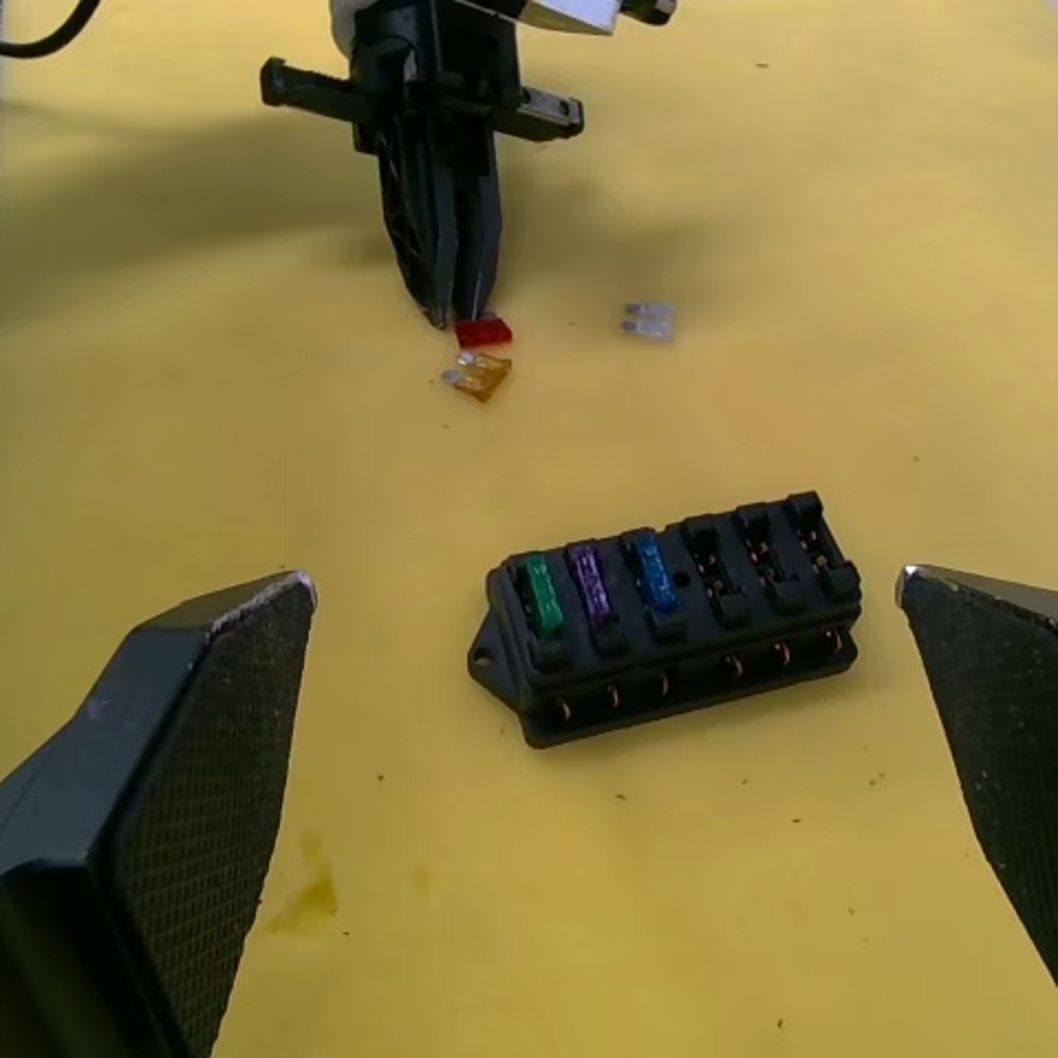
With respect to the picture, does the red fuse at (477, 331) head down or up to reach the purple fuse at (585, 560)?
down
Camera directions only: what left/right, up/down and forward/back move takes the black fuse box at (638, 627) to the red fuse at (477, 331)? [centimeters] Roughly is fine.
left 5, then up 9, then forward 8
Is the black fuse box at (638, 627) narrow enough to fit in a gripper that opens to 7 cm?
yes
The green fuse at (545, 616) stays where it is. Does the red fuse at (477, 331) need to move up or down in the image to get there?
down
